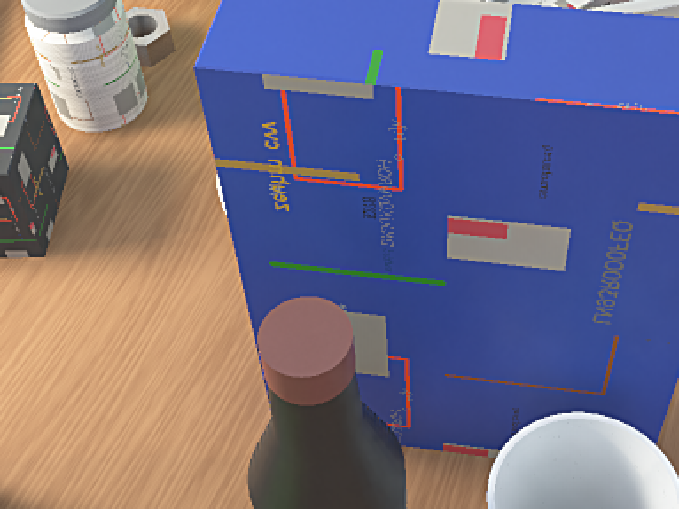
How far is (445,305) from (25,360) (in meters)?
0.274

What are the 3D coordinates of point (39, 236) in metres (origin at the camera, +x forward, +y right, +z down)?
(0.656, -0.178, -0.011)

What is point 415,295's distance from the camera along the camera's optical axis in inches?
18.12

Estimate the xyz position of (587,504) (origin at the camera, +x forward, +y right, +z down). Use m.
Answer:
(0.516, 0.119, 0.120)

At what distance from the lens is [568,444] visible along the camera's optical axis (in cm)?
48.7

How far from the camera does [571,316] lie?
0.451 meters

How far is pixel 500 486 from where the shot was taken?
47.1cm

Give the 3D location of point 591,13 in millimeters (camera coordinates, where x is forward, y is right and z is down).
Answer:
(381, 91, -88)

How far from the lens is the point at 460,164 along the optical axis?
0.389m

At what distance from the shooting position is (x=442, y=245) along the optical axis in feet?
1.410

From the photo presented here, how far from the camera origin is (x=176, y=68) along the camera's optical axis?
0.763 m

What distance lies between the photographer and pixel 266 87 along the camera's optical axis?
37.8 cm

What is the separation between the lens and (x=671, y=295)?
42.7 cm

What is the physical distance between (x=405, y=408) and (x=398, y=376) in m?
0.030
